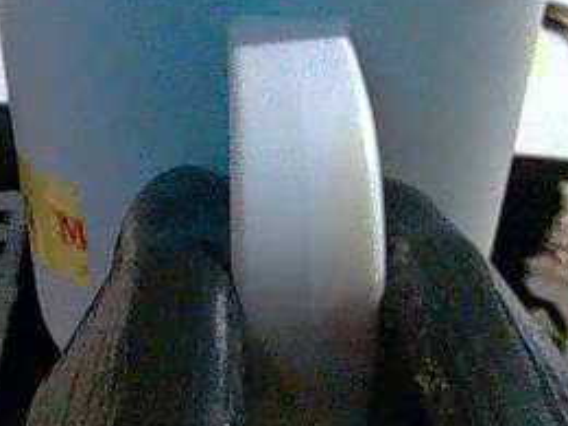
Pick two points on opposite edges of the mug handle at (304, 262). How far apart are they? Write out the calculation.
Real span ~ 1.2 cm
Opposite edges: (232, 264), (383, 260)
Apparent span = sqrt((383 - 232)**2 + (264 - 260)**2) = 151 px
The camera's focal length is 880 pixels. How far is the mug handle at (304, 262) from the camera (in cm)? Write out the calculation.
Distance = focal length * real span / apparent span = 880 * 1.2 / 151 = 7.0 cm
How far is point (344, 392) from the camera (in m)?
0.075
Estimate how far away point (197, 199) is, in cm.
8.6
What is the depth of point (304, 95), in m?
0.078
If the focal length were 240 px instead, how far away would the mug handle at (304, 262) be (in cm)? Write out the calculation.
Distance = focal length * real span / apparent span = 240 * 1.2 / 151 = 1.9 cm
